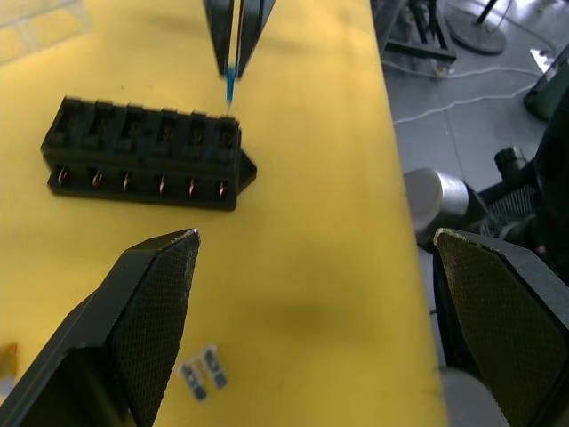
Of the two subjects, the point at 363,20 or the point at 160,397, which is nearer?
the point at 160,397

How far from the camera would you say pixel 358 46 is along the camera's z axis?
0.300 m

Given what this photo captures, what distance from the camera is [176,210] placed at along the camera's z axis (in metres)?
0.184

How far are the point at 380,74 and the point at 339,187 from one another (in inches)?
5.16

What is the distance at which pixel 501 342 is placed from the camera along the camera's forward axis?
0.235ft

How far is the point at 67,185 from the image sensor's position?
0.170 metres

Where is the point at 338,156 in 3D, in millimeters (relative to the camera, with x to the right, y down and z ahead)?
(39, -33, 227)

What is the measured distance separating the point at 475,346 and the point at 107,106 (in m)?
0.181

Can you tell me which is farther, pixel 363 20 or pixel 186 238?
pixel 363 20

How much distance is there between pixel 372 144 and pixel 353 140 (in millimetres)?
14

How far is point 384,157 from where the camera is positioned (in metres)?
0.235

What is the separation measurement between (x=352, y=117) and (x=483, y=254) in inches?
7.37

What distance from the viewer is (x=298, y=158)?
21.8cm

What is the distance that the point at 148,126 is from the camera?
173 mm

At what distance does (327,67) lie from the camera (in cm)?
27.6

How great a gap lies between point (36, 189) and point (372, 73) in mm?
251

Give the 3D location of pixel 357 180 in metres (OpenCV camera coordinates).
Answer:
(0.050, -0.017, 0.220)

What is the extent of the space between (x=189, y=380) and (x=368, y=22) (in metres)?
0.332

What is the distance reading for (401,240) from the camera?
202 mm

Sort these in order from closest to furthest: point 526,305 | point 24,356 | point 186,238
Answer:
point 526,305
point 186,238
point 24,356

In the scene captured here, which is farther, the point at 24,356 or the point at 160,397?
the point at 24,356

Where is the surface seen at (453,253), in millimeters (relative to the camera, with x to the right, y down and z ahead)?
(48, 13, 93)

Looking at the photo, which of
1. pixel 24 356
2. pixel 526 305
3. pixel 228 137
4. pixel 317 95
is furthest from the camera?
pixel 317 95
